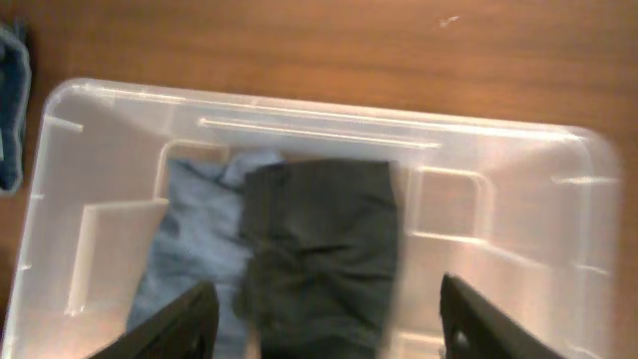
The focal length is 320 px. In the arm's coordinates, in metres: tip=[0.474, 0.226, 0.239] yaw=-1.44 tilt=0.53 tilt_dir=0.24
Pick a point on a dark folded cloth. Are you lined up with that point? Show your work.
Dark folded cloth: at (319, 248)
Where the gripper would land: (331, 238)
Gap right in the image ≈ -0.011 m
Gap up in the image ≈ -0.011 m
Image right, in the arm's axes = (cos(yaw), sin(yaw)) = (cos(-1.44), sin(-1.44)) = (0.130, -0.991)
Image up, in the arm's axes = (-sin(yaw), cos(yaw)) = (0.991, 0.130)
Move = gap right × image right + gap up × image up = -0.011 × (0.130, -0.991) + (-0.011) × (0.991, 0.130) = (-0.012, 0.009) m
New position = tip + move = (0.474, 0.226) + (-0.012, 0.009) = (0.462, 0.235) m
Length of the move = √((-0.012)² + 0.009²) = 0.015 m
Lined up (within 0.02 m)? 0.015 < 0.02, so yes
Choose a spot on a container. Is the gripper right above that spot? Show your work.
Container: at (329, 118)
Where the gripper would land: (331, 238)
Gap right in the image ≈ 0.000 m
Gap up in the image ≈ 0.088 m
Image right, in the arm's axes = (cos(yaw), sin(yaw)) = (cos(-1.44), sin(-1.44)) = (0.130, -0.991)
Image up, in the arm's axes = (-sin(yaw), cos(yaw)) = (0.991, 0.130)
Move = gap right × image right + gap up × image up = 0.000 × (0.130, -0.991) + 0.088 × (0.991, 0.130) = (0.087, 0.011) m
New position = tip + move = (0.474, 0.226) + (0.087, 0.011) = (0.561, 0.237) m
Length of the move = √(0.087² + 0.011²) = 0.088 m
Lined up (within 0.02 m)? 0.088 ≥ 0.02, so no
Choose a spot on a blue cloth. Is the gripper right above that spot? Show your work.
Blue cloth: at (189, 248)
Where the gripper would land: (331, 238)
Gap right in the image ≈ -0.132 m
Gap up in the image ≈ -0.011 m
Image right, in the arm's axes = (cos(yaw), sin(yaw)) = (cos(-1.44), sin(-1.44)) = (0.130, -0.991)
Image up, in the arm's axes = (-sin(yaw), cos(yaw)) = (0.991, 0.130)
Move = gap right × image right + gap up × image up = -0.132 × (0.130, -0.991) + (-0.011) × (0.991, 0.130) = (-0.028, 0.129) m
New position = tip + move = (0.474, 0.226) + (-0.028, 0.129) = (0.446, 0.355) m
Length of the move = √((-0.028)² + 0.129²) = 0.132 m
Lined up (within 0.02 m)? 0.132 ≥ 0.02, so no
